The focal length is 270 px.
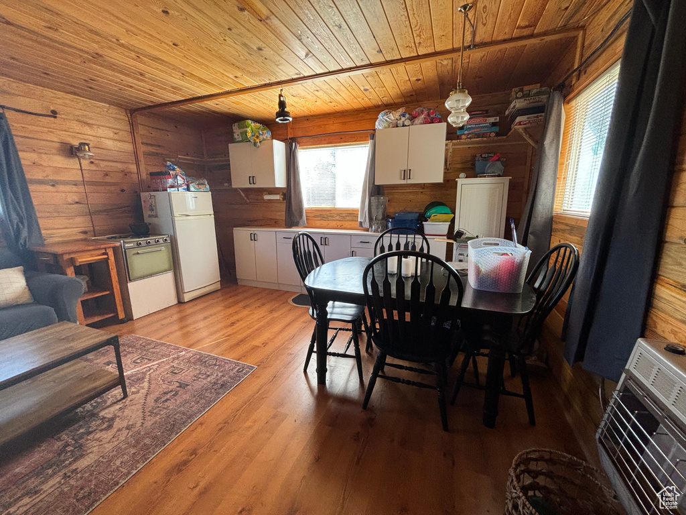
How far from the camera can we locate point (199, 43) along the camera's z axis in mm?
2041

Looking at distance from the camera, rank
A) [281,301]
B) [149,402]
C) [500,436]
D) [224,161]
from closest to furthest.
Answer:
1. [500,436]
2. [149,402]
3. [281,301]
4. [224,161]

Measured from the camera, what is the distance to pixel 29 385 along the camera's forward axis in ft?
5.27

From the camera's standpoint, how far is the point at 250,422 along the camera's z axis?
1.57 meters

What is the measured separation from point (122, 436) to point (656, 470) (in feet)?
7.36

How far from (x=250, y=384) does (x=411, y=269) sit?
1356 millimetres

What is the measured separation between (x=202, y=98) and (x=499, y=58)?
9.96 ft

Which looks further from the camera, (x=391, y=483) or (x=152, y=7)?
(x=152, y=7)

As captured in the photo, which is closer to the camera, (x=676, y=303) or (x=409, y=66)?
(x=676, y=303)

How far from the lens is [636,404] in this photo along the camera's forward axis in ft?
3.02

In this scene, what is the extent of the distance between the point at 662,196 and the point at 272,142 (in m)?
3.70

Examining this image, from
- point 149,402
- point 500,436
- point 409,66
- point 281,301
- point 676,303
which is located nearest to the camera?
point 676,303

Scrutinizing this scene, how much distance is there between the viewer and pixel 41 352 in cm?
149

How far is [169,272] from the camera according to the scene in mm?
3332

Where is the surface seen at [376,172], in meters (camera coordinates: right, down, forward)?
(0.40, -1.02, 3.27)

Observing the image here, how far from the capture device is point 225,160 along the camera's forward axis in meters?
4.40

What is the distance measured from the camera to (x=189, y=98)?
10.5 ft

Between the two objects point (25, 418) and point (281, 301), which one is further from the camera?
point (281, 301)

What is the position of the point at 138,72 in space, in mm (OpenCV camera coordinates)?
(-1873, -1689, 2498)

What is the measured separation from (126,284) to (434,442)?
3213 mm

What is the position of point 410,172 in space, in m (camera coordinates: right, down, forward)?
(0.77, -0.97, 3.13)

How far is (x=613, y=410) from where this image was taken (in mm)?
975

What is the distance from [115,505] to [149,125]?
4180 mm
